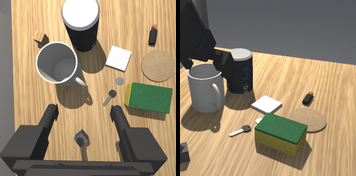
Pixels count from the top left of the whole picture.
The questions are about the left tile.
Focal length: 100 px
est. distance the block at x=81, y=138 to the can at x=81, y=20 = 10.5 inches
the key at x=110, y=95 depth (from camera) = 10.9 inches
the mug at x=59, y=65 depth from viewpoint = 11.1 inches
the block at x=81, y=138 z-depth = 9.9 inches
